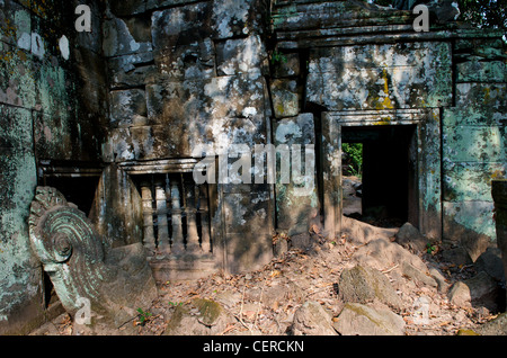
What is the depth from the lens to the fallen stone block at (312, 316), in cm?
229.7
